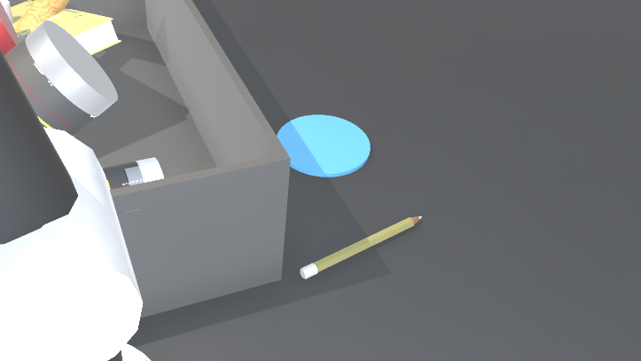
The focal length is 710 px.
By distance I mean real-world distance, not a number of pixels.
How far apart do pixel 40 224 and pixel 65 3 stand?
40.9 centimetres

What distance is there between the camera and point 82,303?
0.29m

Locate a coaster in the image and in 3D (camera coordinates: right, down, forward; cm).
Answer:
(324, 145), at (0.4, -3.2, 66.1)

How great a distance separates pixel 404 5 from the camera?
2.932 feet

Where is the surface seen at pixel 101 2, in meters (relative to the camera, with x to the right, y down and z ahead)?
(-0.235, -0.191, 0.753)

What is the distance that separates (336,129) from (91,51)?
239 mm

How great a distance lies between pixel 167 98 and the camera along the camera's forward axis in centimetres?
69.7

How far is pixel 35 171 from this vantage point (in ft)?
0.88

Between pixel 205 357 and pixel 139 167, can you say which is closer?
pixel 205 357

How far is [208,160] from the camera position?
0.63 m

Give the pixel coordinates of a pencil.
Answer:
[357, 247]

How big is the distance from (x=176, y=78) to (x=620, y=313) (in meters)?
0.45

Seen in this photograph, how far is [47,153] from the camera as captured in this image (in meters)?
0.28

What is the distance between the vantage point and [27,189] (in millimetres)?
266

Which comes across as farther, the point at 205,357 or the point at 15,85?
the point at 205,357

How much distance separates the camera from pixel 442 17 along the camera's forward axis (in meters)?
0.88

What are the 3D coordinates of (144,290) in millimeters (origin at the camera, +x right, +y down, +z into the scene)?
(-122, 76, 483)

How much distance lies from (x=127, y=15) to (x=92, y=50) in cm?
23.2
